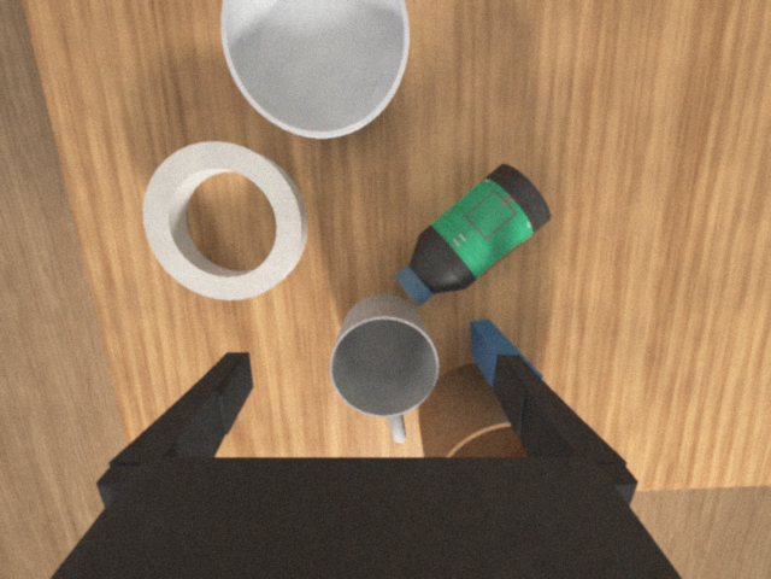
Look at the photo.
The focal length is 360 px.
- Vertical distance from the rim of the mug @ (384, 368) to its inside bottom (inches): 2.5
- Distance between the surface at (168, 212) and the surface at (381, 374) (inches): 7.9
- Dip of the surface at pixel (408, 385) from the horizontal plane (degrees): 88
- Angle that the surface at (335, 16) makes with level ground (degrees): 0
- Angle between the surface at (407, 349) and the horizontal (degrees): 1
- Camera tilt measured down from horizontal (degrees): 76
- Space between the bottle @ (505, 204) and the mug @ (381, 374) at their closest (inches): 0.3
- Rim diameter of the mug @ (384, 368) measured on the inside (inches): 2.7
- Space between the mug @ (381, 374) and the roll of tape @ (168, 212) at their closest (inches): 2.2
